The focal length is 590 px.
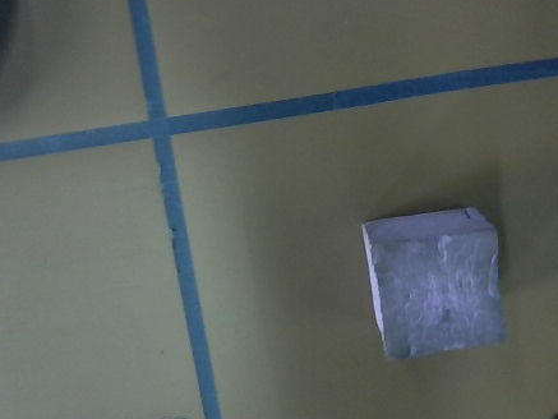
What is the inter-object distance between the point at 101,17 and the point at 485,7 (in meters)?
0.21

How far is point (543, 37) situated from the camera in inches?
12.22

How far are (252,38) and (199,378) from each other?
0.20 meters

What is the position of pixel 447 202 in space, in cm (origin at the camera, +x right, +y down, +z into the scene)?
(9.6, -0.4, 33.0)

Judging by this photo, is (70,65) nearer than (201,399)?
Yes

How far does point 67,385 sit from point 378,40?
0.27 m

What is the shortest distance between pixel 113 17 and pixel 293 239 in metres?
0.16

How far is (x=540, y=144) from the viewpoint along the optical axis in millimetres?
320

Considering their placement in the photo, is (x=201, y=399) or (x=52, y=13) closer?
(x=52, y=13)

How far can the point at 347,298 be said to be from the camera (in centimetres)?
34.4

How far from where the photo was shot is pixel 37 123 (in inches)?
13.37

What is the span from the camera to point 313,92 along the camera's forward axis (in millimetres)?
325

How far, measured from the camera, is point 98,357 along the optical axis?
0.36m

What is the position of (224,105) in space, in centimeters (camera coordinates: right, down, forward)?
(-3.0, -5.8, 33.0)

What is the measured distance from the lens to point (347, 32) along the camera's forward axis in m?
0.32

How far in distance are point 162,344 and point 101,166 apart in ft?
0.36

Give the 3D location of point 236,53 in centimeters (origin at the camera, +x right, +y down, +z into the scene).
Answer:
(-2.3, -8.5, 32.5)

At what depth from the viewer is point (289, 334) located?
1.151ft

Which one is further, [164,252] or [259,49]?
[164,252]

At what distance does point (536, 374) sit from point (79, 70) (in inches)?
12.47

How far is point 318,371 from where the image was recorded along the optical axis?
1.160 ft
